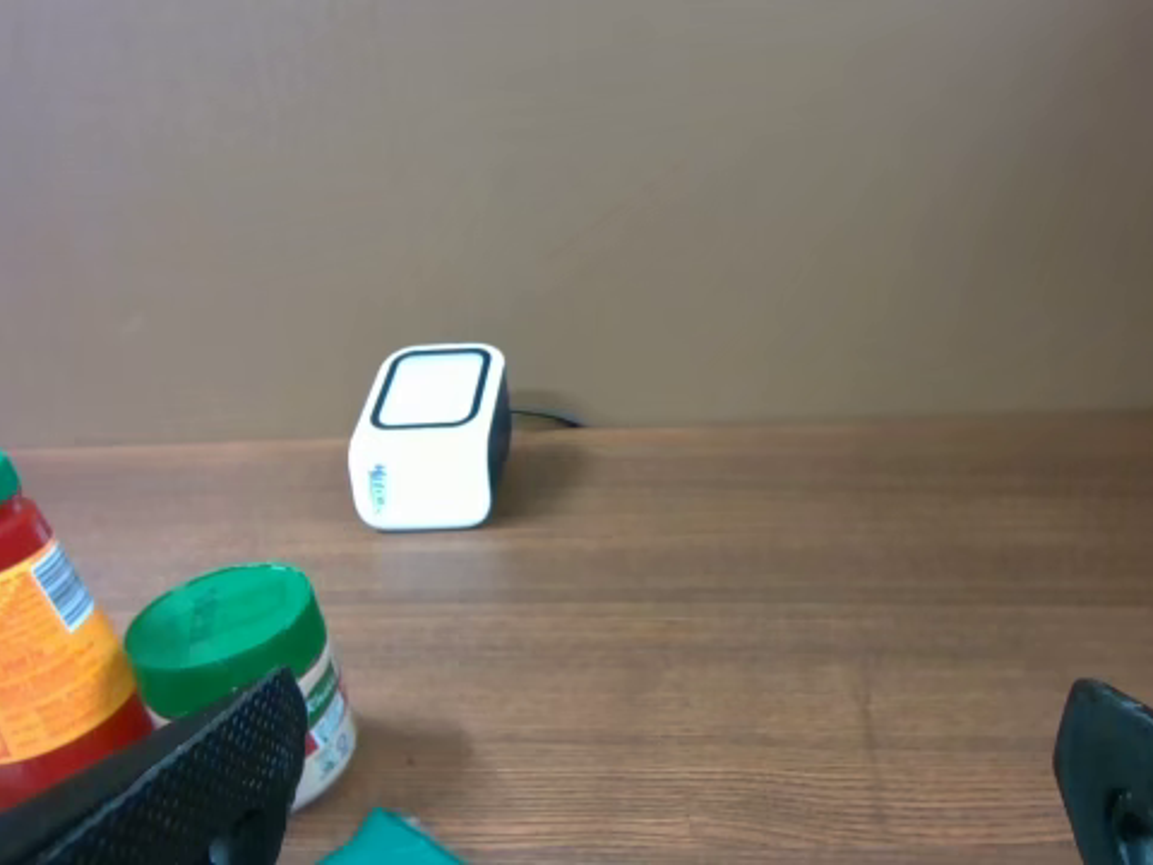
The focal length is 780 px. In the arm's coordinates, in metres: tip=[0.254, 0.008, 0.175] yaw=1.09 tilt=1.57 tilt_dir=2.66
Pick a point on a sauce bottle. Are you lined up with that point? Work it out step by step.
Sauce bottle: pixel (25, 664)
Going straight down, the gripper lands: below the image
Error right in the image ≈ -0.236 m
Error up in the image ≈ 0.140 m
Image right, in the arm's axes = (cos(yaw), sin(yaw)) = (cos(1.09), sin(1.09)) = (0.462, 0.887)
Image up, in the arm's axes = (-sin(yaw), cos(yaw)) = (-0.887, 0.462)
Move = error right × image right + error up × image up = -0.236 × (0.462, 0.887) + 0.140 × (-0.887, 0.462) = (-0.233, -0.145) m
Target = tip + move = (0.254, 0.008) + (-0.233, -0.145) = (0.021, -0.137) m
Distance to move = √((-0.233)² + (-0.145)²) = 0.274 m
Lined up (within 0.02 m)? 0.274 ≥ 0.02, so no
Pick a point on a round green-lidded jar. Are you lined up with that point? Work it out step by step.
Round green-lidded jar: pixel (234, 625)
Going straight down, the gripper lands: below the image
Error right in the image ≈ -0.172 m
Error up in the image ≈ 0.159 m
Image right, in the arm's axes = (cos(yaw), sin(yaw)) = (cos(1.09), sin(1.09)) = (0.462, 0.887)
Image up, in the arm's axes = (-sin(yaw), cos(yaw)) = (-0.887, 0.462)
Move = error right × image right + error up × image up = -0.172 × (0.462, 0.887) + 0.159 × (-0.887, 0.462) = (-0.220, -0.079) m
Target = tip + move = (0.254, 0.008) + (-0.220, -0.079) = (0.034, -0.071) m
Distance to move = √((-0.220)² + (-0.079)²) = 0.234 m
Lined up (within 0.02 m)? 0.234 ≥ 0.02, so no
